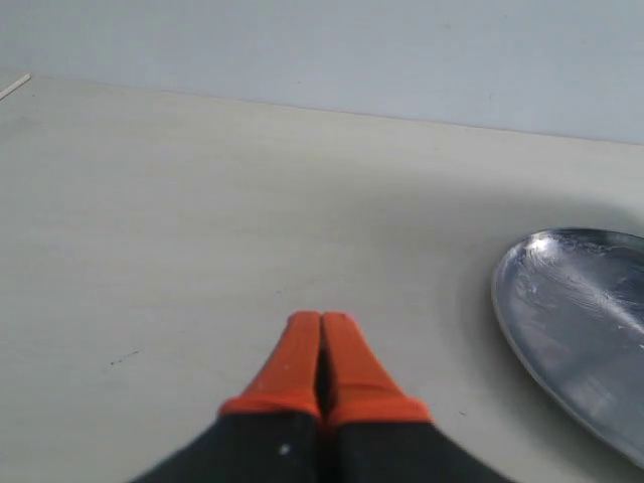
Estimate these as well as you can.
A string stretched from point (548, 43) to point (492, 313) would measure 40 cm.
Going straight from point (491, 106) to point (349, 106) covers 19 cm.
Point (239, 305) appears at a camera distance of 36 cm.
The straight-line distance between point (99, 375) and point (93, 173) is 24 cm.
Between point (93, 173) and point (492, 313), the one lying at greater depth is point (93, 173).
